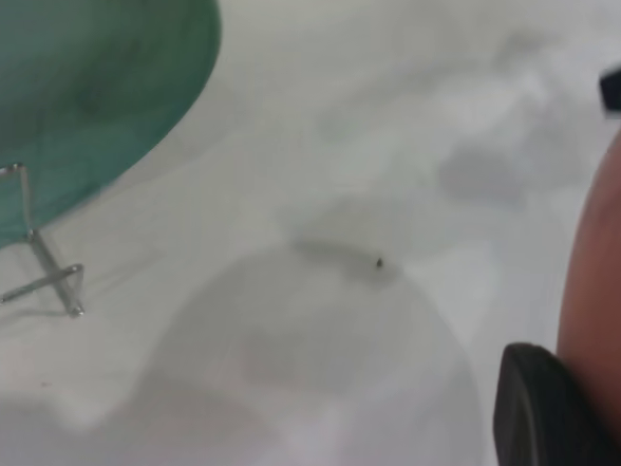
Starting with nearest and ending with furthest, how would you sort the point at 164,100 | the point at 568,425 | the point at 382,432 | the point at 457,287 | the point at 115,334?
1. the point at 568,425
2. the point at 164,100
3. the point at 115,334
4. the point at 382,432
5. the point at 457,287

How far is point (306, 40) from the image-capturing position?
15.63 inches

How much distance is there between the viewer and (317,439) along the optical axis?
0.328 m

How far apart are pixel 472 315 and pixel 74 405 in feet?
0.763

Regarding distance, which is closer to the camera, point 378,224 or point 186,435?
point 186,435

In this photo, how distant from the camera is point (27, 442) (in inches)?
10.63

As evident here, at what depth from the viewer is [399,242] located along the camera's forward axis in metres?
0.387

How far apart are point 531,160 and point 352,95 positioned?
145 millimetres

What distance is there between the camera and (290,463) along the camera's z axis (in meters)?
0.318

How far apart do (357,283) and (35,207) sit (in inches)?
6.80

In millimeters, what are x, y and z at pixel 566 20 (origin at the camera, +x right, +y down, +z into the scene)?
(203, -168, 521)

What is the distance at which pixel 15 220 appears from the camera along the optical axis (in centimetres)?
27.4

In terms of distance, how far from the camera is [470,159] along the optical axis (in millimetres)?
432

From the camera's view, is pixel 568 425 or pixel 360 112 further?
pixel 360 112

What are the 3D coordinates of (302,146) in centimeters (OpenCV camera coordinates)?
(-0.5, -5.0, 37.4)

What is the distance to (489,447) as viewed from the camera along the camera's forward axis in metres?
0.372

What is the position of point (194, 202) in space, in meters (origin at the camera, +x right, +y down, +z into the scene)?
(-0.060, -0.016, 0.334)

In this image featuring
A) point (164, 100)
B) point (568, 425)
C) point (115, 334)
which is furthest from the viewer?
point (115, 334)

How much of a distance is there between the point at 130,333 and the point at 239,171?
104 millimetres

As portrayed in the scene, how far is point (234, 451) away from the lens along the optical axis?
1.008 ft

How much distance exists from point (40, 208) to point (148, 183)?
0.061 meters

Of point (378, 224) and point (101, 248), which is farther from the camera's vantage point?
point (378, 224)

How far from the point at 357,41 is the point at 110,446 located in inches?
10.96
